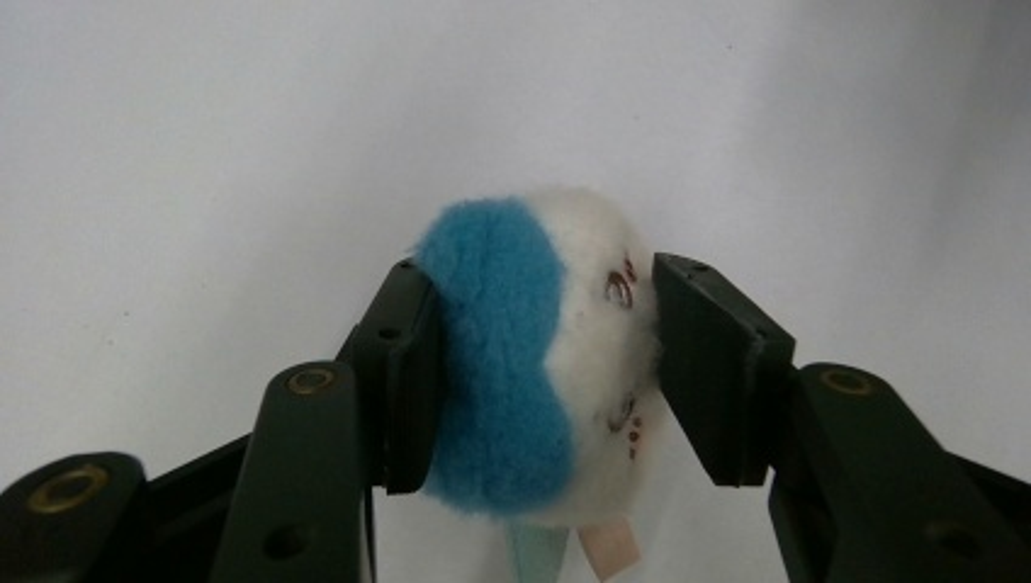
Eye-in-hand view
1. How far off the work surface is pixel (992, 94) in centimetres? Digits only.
0.0
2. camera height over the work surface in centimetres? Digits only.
14.1
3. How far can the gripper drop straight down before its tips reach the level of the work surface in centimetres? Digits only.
3.0
